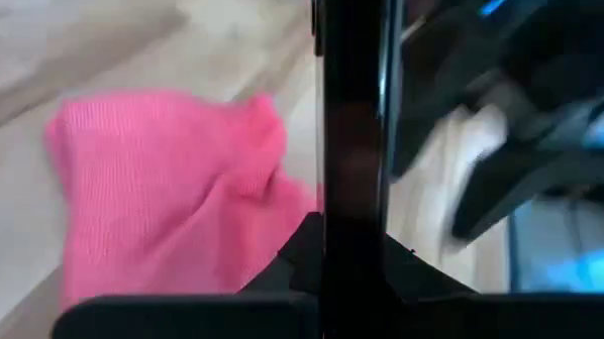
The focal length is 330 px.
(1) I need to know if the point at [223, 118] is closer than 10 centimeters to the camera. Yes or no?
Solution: No
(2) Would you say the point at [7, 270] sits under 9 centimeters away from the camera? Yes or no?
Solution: No
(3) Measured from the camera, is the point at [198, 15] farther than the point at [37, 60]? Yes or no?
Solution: Yes
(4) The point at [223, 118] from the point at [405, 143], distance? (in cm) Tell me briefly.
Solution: Around 13.9 centimeters.
